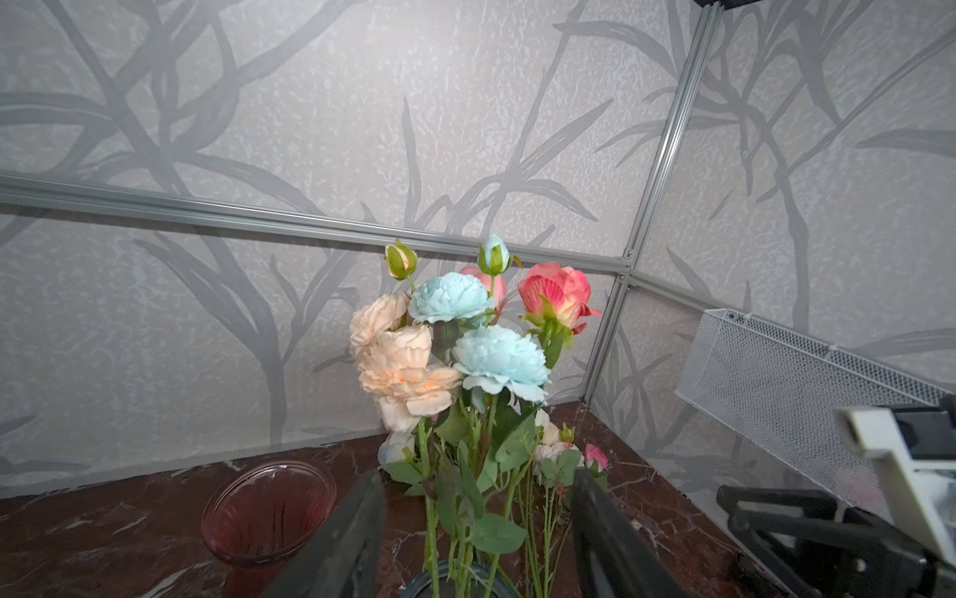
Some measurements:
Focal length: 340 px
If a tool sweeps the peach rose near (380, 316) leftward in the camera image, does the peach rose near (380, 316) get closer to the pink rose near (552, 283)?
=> no
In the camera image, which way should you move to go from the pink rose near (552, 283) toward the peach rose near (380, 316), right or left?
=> left
